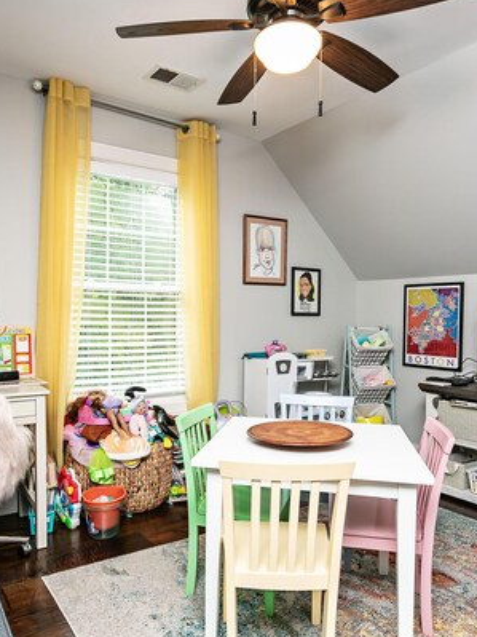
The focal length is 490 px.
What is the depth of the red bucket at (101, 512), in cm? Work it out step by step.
Opposite edges: (104, 485), (104, 539)
Actual size ≈ 30.5 cm
Size in pixels = 539 - 485 = 54 px
Depth = focal length * actual size / size in pixels = 490 * 30.5 / 54 = 276.8 cm
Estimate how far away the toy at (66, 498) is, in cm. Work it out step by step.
Opposite edges: (67, 467), (67, 529)
Actual size ≈ 36.2 cm
Size in pixels = 529 - 467 = 62 px
Depth = focal length * actual size / size in pixels = 490 * 36.2 / 62 = 286.1 cm
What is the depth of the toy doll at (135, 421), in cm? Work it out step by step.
Opposite edges: (140, 397), (145, 440)
Actual size ≈ 28.1 cm
Size in pixels = sqrt((145 - 140)^2 + (440 - 397)^2) = 43 px
Depth = focal length * actual size / size in pixels = 490 * 28.1 / 43 = 320.2 cm
